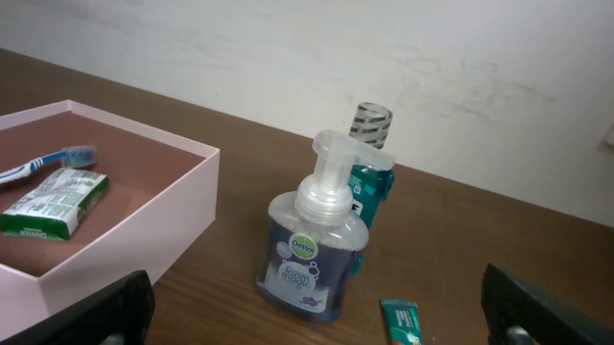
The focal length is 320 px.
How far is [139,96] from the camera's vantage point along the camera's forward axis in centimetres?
65.2

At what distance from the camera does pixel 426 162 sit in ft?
2.025

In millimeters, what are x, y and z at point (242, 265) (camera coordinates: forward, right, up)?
(320, -65, -93)

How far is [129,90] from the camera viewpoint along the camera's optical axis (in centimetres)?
67.0

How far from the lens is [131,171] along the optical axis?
0.374 meters

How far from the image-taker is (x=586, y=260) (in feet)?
1.540

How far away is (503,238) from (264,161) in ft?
1.257

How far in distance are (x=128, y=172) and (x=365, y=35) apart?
426 millimetres

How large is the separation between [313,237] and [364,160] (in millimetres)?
75

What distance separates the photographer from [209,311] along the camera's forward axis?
0.268 metres

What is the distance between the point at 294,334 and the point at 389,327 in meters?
0.086

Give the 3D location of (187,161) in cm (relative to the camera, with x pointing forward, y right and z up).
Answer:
(34.3, -12.9, 1.2)

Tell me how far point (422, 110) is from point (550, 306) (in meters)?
0.550

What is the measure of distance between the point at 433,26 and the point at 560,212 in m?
0.421

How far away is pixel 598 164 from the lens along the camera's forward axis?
1.808 ft

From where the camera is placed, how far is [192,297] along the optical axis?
0.905 feet

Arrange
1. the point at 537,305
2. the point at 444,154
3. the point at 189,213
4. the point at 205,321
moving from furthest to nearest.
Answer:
the point at 444,154
the point at 189,213
the point at 205,321
the point at 537,305

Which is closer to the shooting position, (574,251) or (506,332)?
(506,332)

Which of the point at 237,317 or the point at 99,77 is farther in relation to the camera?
the point at 99,77

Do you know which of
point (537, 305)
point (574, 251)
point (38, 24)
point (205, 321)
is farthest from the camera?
point (38, 24)

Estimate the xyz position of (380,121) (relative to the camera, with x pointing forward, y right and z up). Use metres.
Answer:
(0.261, 0.060, 0.042)

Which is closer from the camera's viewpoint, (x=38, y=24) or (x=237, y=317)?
(x=237, y=317)

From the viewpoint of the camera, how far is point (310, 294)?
0.864 ft
